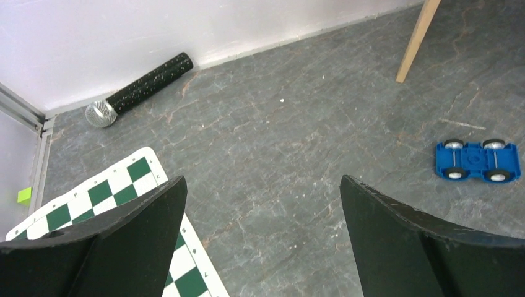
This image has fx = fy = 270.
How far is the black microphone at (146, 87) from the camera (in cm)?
51.8
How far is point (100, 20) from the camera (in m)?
0.480
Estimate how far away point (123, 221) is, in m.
0.085
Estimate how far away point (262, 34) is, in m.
0.594
